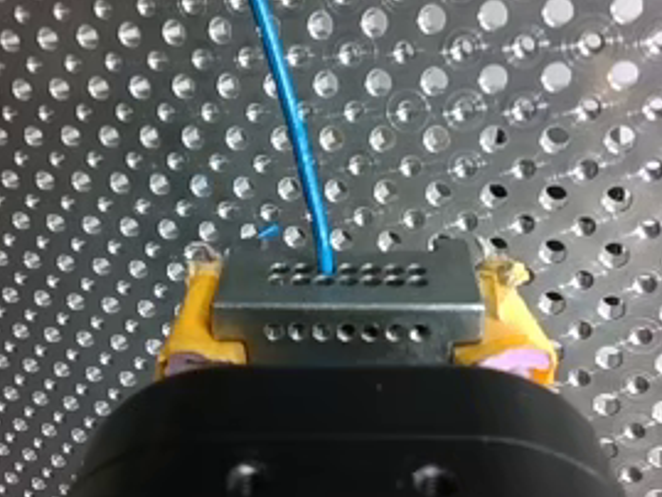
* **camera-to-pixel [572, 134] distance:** 9.6 in
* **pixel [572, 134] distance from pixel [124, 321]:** 8.7 in
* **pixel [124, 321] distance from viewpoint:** 13.9 in
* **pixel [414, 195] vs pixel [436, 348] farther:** Pixel [414, 195]
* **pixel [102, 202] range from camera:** 13.0 in
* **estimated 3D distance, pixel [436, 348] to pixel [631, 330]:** 6.7 in
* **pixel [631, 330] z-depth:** 10.4 in
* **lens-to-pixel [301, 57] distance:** 10.7 in
